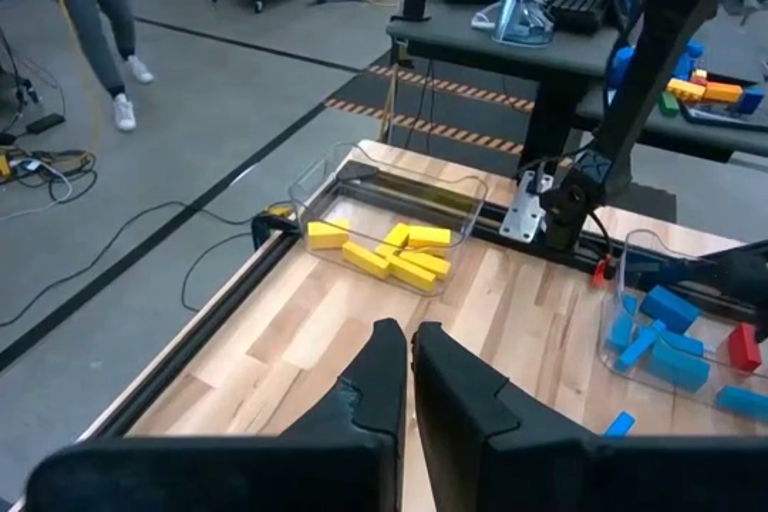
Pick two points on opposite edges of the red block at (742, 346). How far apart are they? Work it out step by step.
Physical span ≈ 5.7 cm
Opposite edges: (737, 325), (748, 371)
Span in the image = √((748 − 737)² + (371 − 325)²) = 47 px
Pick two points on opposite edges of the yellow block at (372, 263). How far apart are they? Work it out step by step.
Physical span ≈ 8.2 cm
Opposite edges: (341, 247), (389, 272)
Span in the image = √((389 − 341)² + (272 − 247)²) = 54 px
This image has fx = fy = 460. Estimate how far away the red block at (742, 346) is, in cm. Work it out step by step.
Distance = focal length × physical span / span in the image = 460 × 5.7 / 47 = 55.8 cm
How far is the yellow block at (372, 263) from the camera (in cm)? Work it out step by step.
Distance = focal length × physical span / span in the image = 460 × 8.2 / 54 = 69.9 cm
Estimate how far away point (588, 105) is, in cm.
91.9
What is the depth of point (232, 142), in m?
2.58
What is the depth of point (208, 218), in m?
2.10
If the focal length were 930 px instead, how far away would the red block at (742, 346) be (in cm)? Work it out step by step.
Distance = focal length × physical span / span in the image = 930 × 5.7 / 47 = 112.8 cm
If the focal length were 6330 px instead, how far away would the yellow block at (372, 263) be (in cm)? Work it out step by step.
Distance = focal length × physical span / span in the image = 6330 × 8.2 / 54 = 961.2 cm
